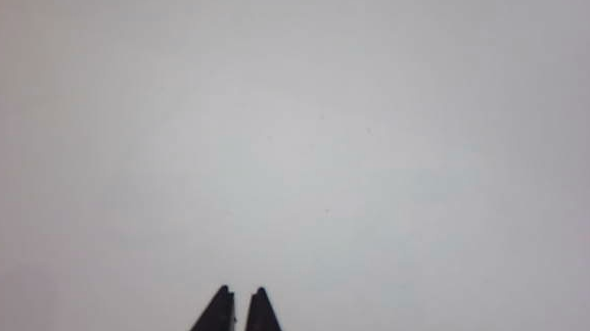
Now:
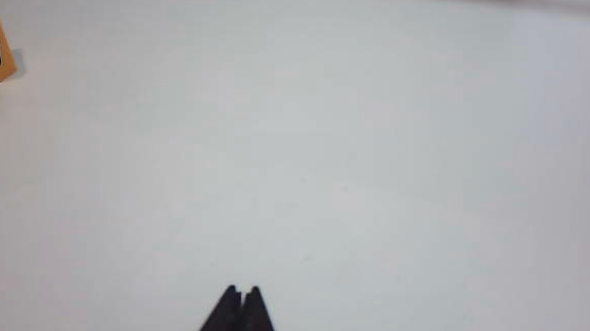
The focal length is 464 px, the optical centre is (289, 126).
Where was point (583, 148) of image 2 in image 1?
out of view
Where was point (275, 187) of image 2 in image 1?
[289, 121]
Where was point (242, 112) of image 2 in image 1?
[254, 27]
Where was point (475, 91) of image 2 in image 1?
[513, 11]
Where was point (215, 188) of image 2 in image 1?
[225, 120]
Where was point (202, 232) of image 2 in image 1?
[213, 171]
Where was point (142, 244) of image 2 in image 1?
[150, 182]
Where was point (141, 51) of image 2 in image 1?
out of view
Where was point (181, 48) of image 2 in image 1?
out of view
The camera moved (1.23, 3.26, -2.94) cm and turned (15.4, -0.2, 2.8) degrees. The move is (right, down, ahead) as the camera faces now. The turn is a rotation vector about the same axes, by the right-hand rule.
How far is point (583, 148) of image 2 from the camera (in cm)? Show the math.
Match in image 1: out of view, so can't triangulate
Depth ≈ 34.5 cm
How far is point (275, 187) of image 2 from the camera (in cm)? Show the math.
Match in image 1: (289, 121)
Lens distortion: small
With the camera's turn undone = (289, 121) rotated by (-15.4, 0.2, -2.8) degrees = (294, 248)
Parallax in y = 248 - 187 = 61 px
Pixels from centre = 248 - 126 = 122 px
Depth = (focal length · move down - pixels from centre · move ahead) / parallax = (464 · 3.26 - 122 · (-2.94)) / 61 = (1512.64 - (-358.68)) / 61 = 1871.32 / 61 = 30.7 cm
